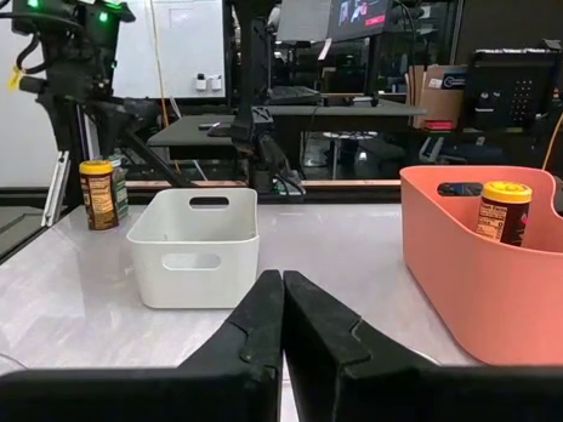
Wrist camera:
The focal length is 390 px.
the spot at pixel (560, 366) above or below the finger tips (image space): below
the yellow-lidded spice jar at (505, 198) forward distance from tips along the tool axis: 0.291 m
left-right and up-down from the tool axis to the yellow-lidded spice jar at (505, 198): 0.261 m right; 0.065 m down
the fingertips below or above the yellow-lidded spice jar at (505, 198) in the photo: below
